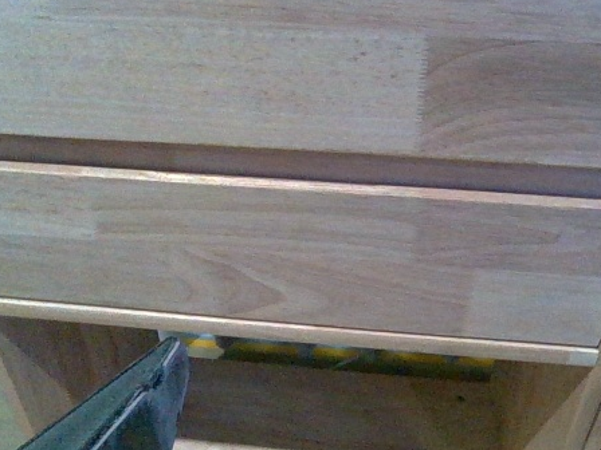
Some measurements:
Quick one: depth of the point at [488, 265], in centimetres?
39.9 cm.
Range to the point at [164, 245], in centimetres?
44.5 cm.
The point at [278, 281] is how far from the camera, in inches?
17.5 in.
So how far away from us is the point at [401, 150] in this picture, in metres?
0.366 m.
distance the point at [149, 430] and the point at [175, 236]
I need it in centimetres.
36.0 cm.
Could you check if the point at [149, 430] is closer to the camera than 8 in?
Yes.
